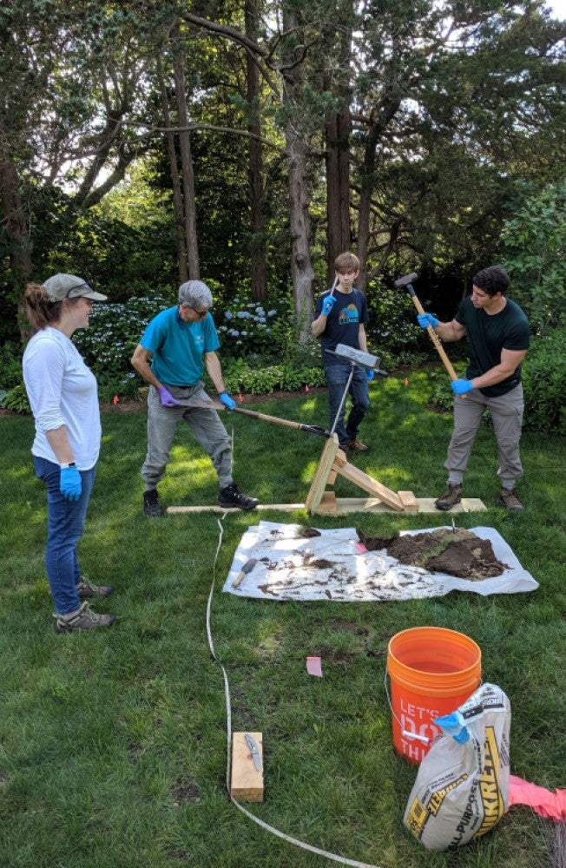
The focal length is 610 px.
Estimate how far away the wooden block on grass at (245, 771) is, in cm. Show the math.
Endpoints: (247, 732), (247, 802)
Actual span ≈ 26.3 cm
Span in the image = 802 - 732 = 70 px
Depth = focal length × actual span / span in the image = 610 × 26.3 / 70 = 229.2 cm
